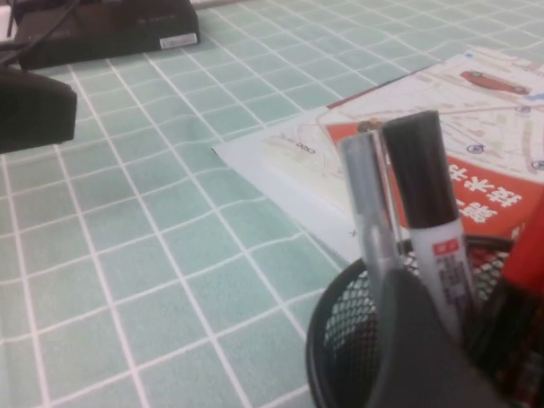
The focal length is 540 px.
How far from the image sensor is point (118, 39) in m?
0.611

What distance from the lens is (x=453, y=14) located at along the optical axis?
66.0cm

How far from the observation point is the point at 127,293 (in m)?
0.306

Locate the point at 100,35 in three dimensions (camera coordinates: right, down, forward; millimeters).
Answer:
(-190, -187, 603)

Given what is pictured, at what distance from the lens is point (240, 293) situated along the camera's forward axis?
0.980 feet

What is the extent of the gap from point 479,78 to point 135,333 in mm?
376

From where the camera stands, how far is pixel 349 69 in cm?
54.7

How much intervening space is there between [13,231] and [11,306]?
0.244 feet

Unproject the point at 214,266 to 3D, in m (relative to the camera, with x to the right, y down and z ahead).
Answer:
(-0.034, 0.037, 0.318)

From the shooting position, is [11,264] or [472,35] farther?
[472,35]

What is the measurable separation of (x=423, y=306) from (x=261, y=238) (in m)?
0.252

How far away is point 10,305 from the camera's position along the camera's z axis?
0.305m

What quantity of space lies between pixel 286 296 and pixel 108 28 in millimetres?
443

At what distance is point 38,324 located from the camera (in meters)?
0.291

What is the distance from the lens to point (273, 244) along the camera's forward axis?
331 millimetres

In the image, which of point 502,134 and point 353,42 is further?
point 353,42

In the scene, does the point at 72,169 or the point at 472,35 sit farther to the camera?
the point at 472,35
